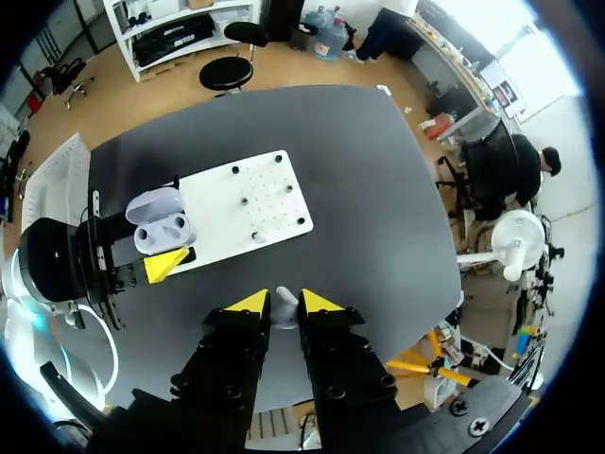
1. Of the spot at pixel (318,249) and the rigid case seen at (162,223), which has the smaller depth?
rigid case seen at (162,223)
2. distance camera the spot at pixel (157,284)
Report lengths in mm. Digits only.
286
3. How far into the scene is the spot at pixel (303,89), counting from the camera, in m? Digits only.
0.411
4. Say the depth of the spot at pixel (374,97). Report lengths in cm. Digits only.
44.9
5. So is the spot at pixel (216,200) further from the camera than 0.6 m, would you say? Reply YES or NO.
NO
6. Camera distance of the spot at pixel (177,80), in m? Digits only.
1.185
